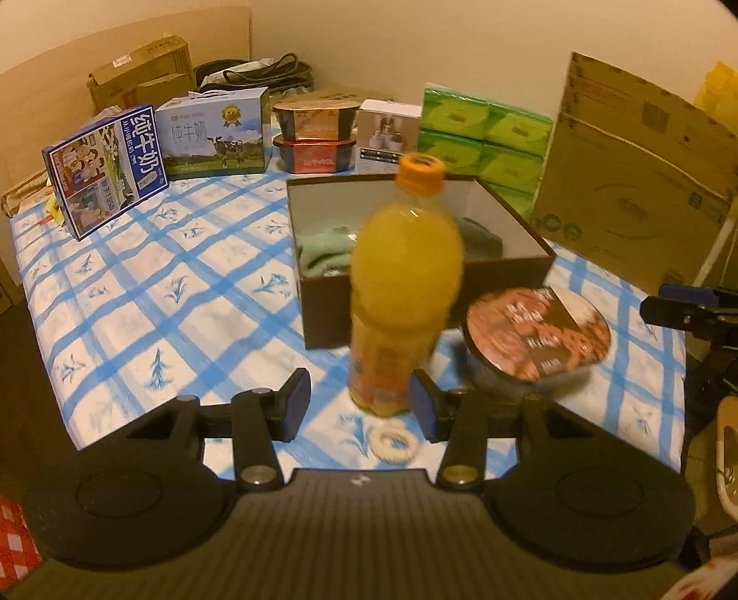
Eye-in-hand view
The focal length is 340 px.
If the orange juice bottle @ (408,253) had to go to where the brown box @ (321,203) is, what would the move be in the camera's left/right, up/down and forward/back directions? Use cm. Count left and up and forward as positive.
Answer: [+9.7, +12.1, +32.5]
Is the orange juice bottle narrow enough to grasp if the fingers open to 4.6 centimetres? Answer yes or no.
Answer: no
